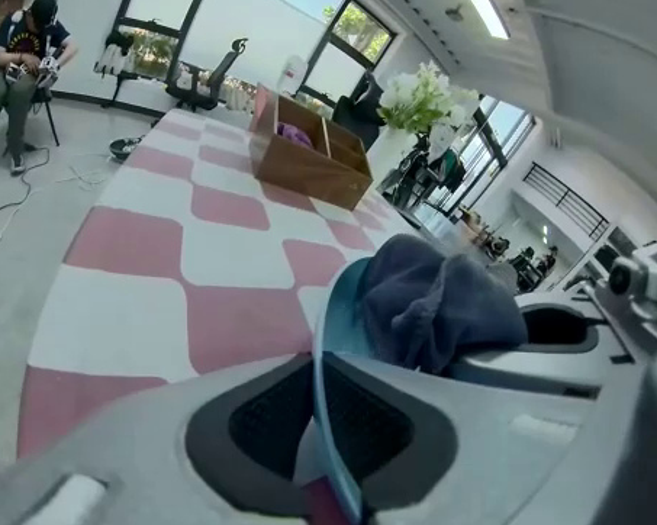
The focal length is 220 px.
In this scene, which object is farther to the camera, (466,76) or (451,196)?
(451,196)

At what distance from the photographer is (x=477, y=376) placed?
0.306 ft

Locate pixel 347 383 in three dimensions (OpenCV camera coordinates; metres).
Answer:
(0.008, 0.051, 0.087)

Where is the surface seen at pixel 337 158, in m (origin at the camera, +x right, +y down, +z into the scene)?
(0.017, -0.187, 0.371)

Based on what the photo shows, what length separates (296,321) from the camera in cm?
16.3

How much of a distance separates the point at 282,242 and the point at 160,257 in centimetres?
11.7

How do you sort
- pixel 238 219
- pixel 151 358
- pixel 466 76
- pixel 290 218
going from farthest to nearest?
pixel 466 76 → pixel 290 218 → pixel 238 219 → pixel 151 358

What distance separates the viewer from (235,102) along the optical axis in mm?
2209

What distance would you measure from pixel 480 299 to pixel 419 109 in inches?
17.22

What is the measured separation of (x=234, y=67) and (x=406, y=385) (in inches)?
131.88

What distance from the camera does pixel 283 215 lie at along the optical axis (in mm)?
264

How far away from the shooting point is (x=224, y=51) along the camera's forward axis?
5.959 ft

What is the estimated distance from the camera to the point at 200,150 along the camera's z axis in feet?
0.891

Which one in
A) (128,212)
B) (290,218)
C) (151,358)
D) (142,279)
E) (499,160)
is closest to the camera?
(151,358)

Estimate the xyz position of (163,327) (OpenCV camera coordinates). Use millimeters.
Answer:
(-93, 38, 105)

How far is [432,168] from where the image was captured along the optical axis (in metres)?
4.218

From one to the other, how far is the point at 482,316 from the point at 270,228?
202mm

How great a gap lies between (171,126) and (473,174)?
5979 mm

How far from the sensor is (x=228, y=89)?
6.772 feet

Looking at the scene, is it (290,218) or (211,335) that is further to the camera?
(290,218)

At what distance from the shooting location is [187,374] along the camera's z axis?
0.319 ft

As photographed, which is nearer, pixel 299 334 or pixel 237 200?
pixel 299 334
